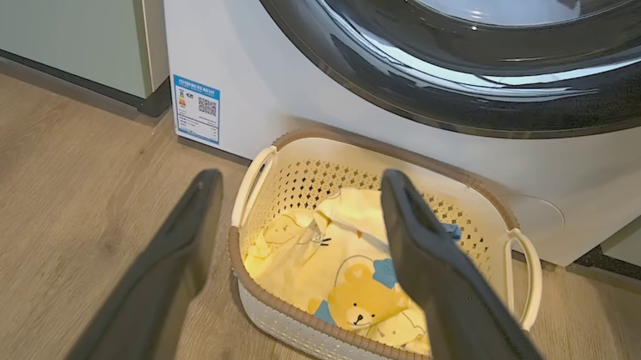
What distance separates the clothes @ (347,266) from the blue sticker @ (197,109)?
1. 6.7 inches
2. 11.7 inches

2

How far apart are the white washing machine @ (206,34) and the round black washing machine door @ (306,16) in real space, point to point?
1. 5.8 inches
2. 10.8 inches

1

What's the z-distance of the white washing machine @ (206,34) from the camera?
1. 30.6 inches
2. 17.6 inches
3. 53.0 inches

2

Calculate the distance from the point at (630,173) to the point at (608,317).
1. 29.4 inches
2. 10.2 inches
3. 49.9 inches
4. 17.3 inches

2

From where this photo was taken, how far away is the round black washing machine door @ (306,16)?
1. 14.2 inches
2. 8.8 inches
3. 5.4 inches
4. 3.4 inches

1

